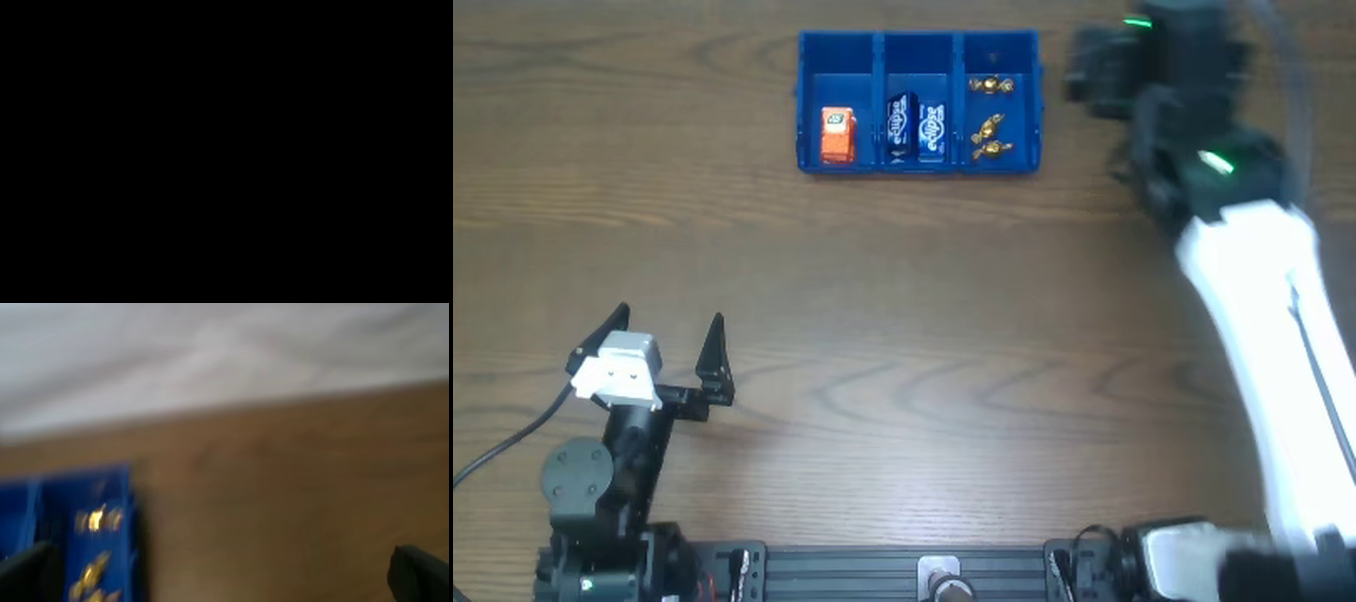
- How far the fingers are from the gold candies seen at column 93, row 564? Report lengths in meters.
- The fingertips are 0.351m from the gold candies seen at column 93, row 564.
